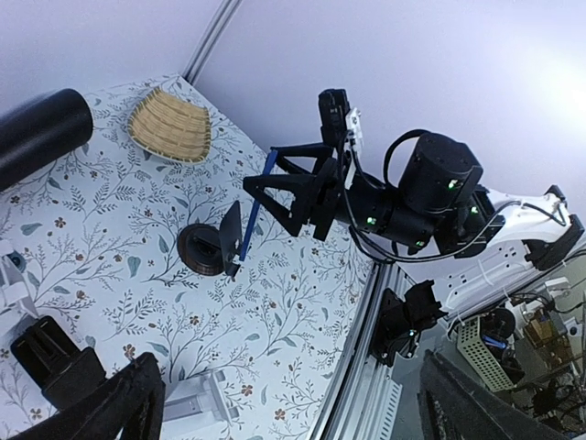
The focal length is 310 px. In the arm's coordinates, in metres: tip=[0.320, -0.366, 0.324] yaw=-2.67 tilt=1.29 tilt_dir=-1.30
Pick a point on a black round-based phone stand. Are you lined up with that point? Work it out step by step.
Black round-based phone stand: at (203, 249)
Going straight down, the gripper lands at: (134, 418)
Gap right in the picture ≈ 0.042 m
Gap up in the picture ≈ 0.265 m
Picture right, in the arm's axes = (cos(yaw), sin(yaw)) = (cos(-2.67), sin(-2.67)) = (-0.891, -0.454)
Picture up, in the arm's axes = (-sin(yaw), cos(yaw)) = (0.454, -0.891)
Move = gap right × picture right + gap up × picture up = 0.042 × (-0.891, -0.454) + 0.265 × (0.454, -0.891) = (0.083, -0.255) m
Target = tip + move = (0.320, -0.366) + (0.083, -0.255) = (0.403, -0.621) m
Distance to move = √(0.083² + (-0.255)²) = 0.268 m
Lined up (within 0.02 m)? 0.268 ≥ 0.02, so no
